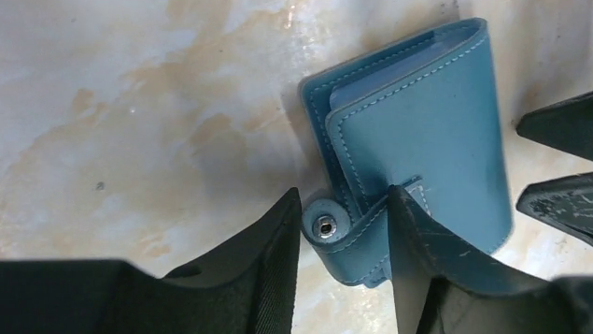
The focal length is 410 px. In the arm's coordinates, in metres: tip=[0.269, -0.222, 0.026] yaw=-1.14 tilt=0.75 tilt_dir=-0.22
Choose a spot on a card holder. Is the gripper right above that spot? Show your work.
Card holder: pixel (402, 105)
Where the gripper would land: (346, 195)
Offset right in the image ≈ 0.016 m
Offset up in the image ≈ 0.035 m
Image right, in the arm's axes = (cos(yaw), sin(yaw)) = (cos(-1.14), sin(-1.14)) = (0.418, -0.909)
Image up, in the arm's axes = (-sin(yaw), cos(yaw)) = (0.909, 0.418)
Move = offset right × image right + offset up × image up = 0.016 × (0.418, -0.909) + 0.035 × (0.909, 0.418) = (0.039, 0.000) m
New position = tip + move = (0.269, -0.222) + (0.039, 0.000) = (0.308, -0.222) m
Distance to move = √(0.039² + 0.000²) = 0.039 m
Lined up (within 0.02 m)? 0.039 ≥ 0.02, so no
